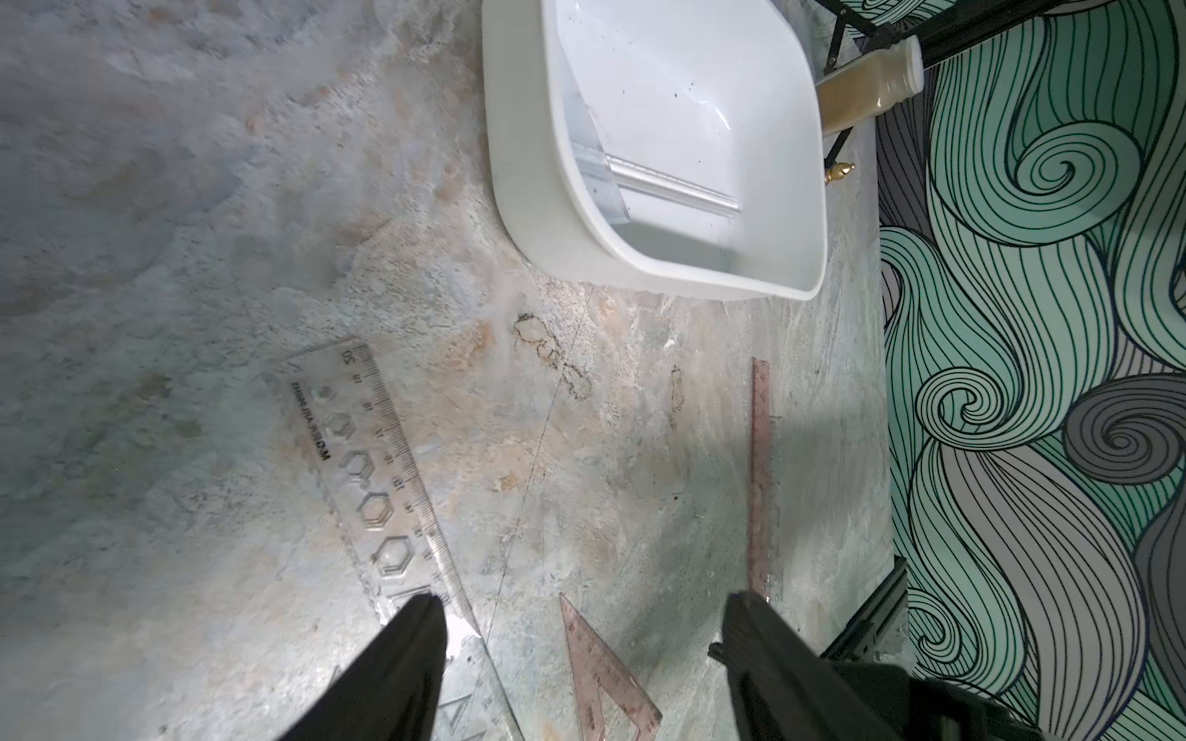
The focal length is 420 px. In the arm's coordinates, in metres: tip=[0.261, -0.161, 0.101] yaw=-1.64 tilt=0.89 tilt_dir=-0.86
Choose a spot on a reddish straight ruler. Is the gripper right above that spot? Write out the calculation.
Reddish straight ruler: at (761, 475)
Where the gripper would land: (429, 533)
Offset right in the image ≈ 0.282 m
Offset up in the image ≈ -0.001 m
Image right, in the arm's axes = (cos(yaw), sin(yaw)) = (cos(-1.64), sin(-1.64)) = (-0.069, -0.998)
Image up, in the arm's axes = (-sin(yaw), cos(yaw)) = (0.998, -0.069)
Move = offset right × image right + offset up × image up = 0.282 × (-0.069, -0.998) + (-0.001) × (0.998, -0.069) = (-0.020, -0.281) m
Target = tip + move = (0.261, -0.161) + (-0.020, -0.281) = (0.241, -0.442) m
Distance to move = √((-0.020)² + (-0.281)²) = 0.282 m
Lined up (within 0.02 m)? 0.282 ≥ 0.02, so no
